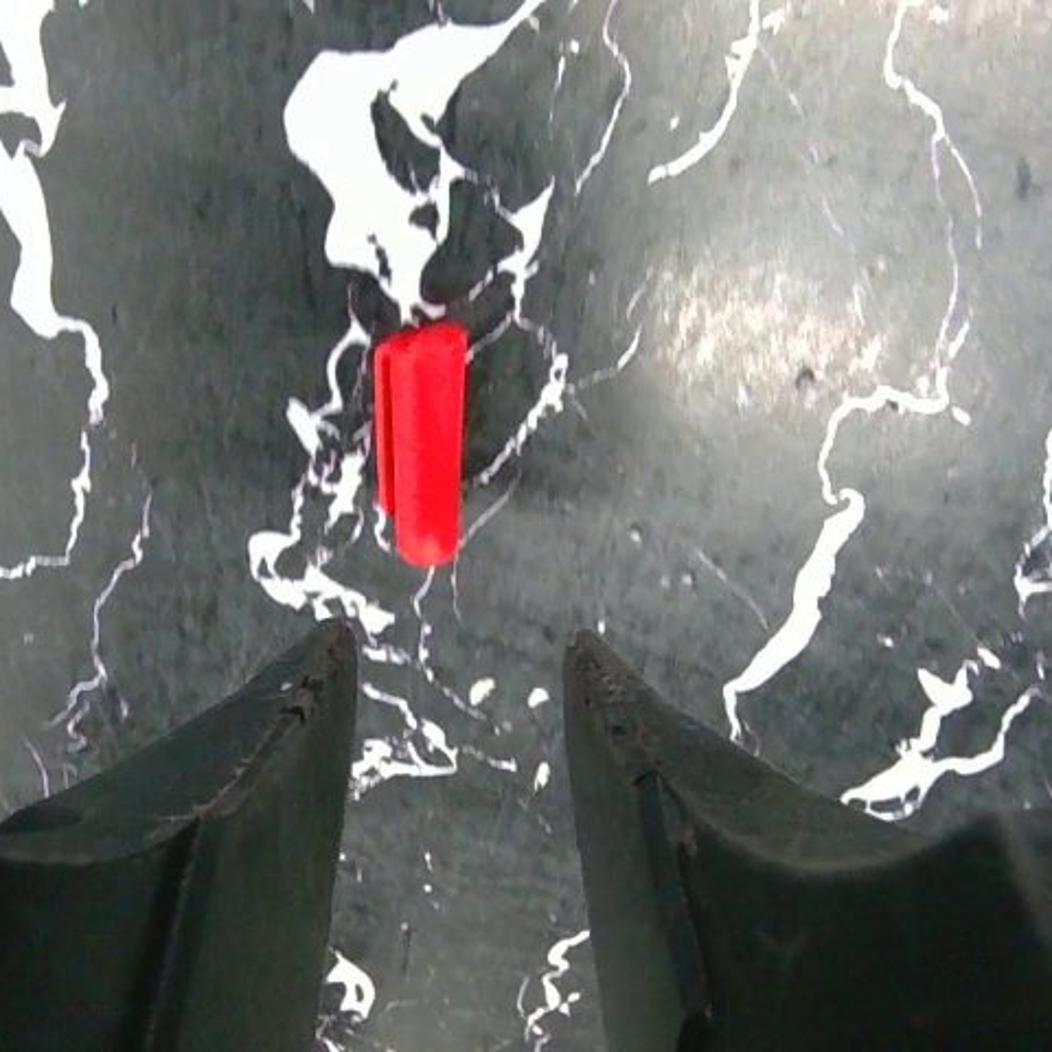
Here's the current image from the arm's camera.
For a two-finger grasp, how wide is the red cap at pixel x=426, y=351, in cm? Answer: Somewhere near 1.4 cm.
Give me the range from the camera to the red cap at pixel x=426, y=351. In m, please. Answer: Maybe 0.142 m.
